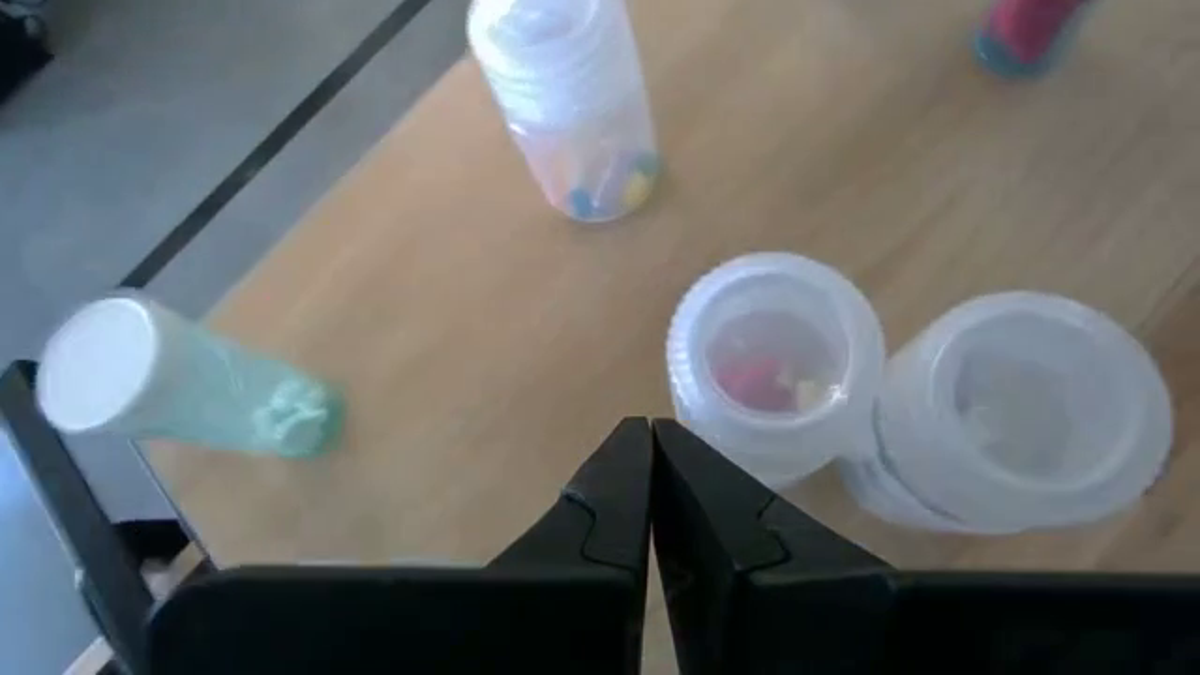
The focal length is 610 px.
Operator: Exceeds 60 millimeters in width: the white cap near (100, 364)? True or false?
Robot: false
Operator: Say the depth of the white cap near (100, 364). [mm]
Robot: 114
